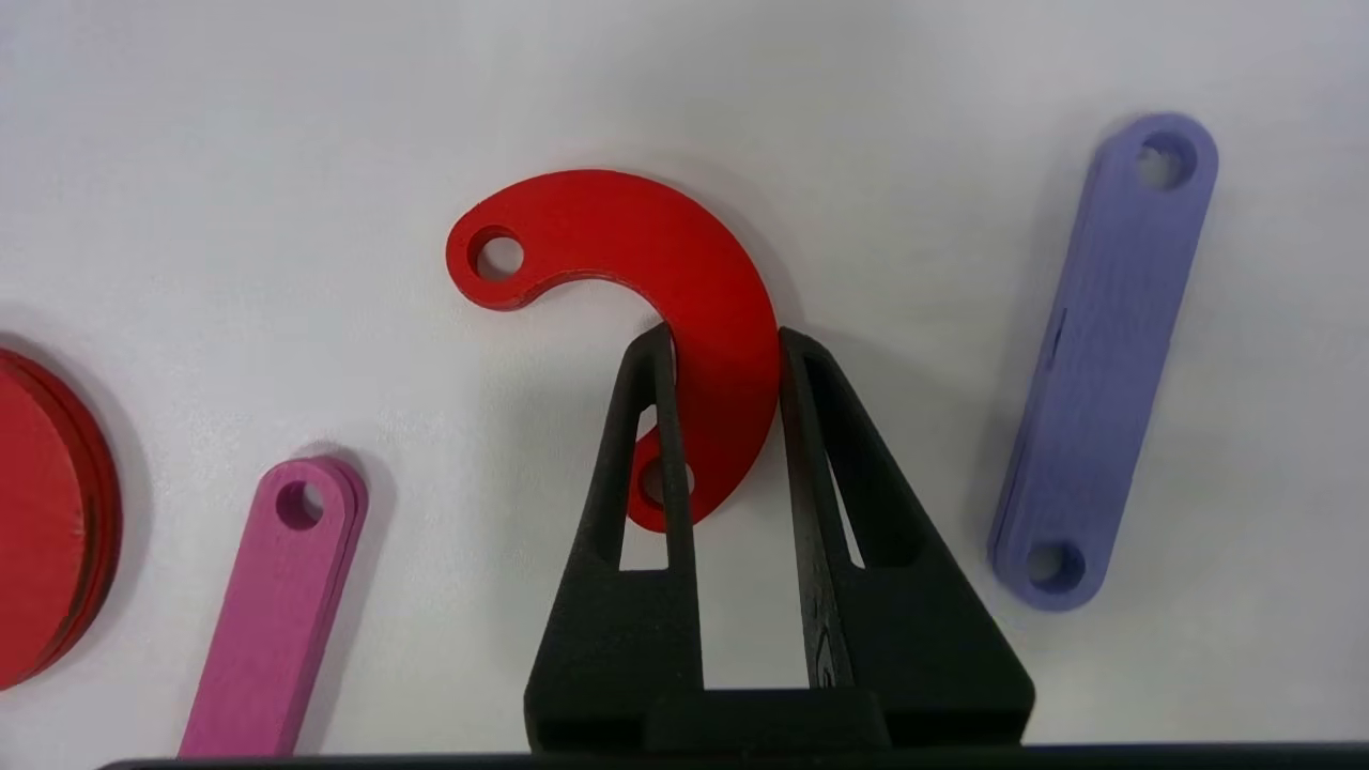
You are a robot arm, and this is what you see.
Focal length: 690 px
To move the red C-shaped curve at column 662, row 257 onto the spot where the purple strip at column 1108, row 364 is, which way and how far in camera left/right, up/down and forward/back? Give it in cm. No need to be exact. 8 cm right, then 2 cm down, then 0 cm forward
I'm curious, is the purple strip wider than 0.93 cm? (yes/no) yes
